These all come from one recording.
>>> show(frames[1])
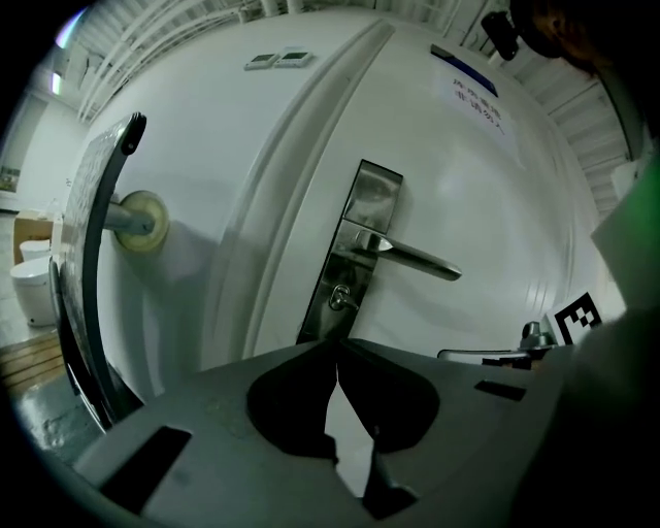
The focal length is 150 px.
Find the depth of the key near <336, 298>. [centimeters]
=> 20.5 cm.
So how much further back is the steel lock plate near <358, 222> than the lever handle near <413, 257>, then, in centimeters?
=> 5.3 cm.
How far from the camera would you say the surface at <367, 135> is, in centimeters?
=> 20.8 cm.
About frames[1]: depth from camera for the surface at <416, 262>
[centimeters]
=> 15.1 cm.
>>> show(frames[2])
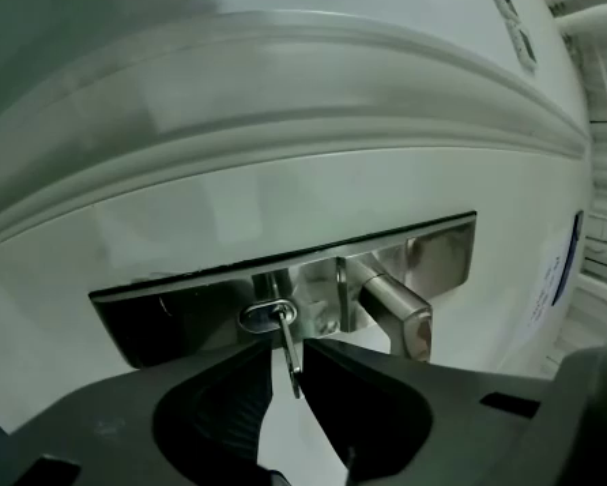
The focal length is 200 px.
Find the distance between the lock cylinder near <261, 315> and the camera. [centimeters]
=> 12.1 cm.
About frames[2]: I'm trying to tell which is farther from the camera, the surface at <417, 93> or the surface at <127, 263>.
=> The surface at <417, 93>.
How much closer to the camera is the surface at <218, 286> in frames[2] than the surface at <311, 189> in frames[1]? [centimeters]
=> 9.7 cm.
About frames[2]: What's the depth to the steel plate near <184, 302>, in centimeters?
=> 10.8 cm.
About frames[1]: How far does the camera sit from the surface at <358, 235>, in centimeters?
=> 19.8 cm.
